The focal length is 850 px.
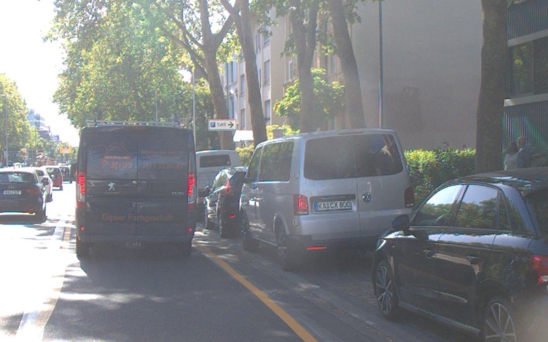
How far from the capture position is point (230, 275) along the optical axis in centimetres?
1219

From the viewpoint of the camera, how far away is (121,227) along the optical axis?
1349cm

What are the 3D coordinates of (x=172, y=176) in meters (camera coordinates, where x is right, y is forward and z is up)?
(-1.64, 13.64, -0.09)

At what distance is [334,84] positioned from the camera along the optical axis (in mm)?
46771

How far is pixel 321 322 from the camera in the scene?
8535mm

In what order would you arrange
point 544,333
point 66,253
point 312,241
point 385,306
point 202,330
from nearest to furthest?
point 544,333 < point 202,330 < point 385,306 < point 312,241 < point 66,253

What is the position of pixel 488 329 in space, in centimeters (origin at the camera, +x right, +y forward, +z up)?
(166, 673, -117)

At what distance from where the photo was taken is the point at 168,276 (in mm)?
12096

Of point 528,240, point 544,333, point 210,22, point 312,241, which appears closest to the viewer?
point 544,333

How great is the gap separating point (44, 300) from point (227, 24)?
2817cm

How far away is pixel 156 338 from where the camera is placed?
297 inches

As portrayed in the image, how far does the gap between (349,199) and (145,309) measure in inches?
159

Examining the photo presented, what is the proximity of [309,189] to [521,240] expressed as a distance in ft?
19.1

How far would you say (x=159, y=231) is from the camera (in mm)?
13634

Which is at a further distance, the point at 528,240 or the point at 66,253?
the point at 66,253

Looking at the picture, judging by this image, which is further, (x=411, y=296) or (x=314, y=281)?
(x=314, y=281)

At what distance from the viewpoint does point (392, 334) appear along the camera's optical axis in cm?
805

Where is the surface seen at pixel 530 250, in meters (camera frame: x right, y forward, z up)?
(1.78, 6.09, -0.53)

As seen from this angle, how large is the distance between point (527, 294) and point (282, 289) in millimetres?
5115

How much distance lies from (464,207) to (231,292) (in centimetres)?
405

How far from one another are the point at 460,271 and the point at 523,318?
0.93m

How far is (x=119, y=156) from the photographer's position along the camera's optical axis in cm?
1346

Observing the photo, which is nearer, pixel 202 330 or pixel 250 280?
pixel 202 330
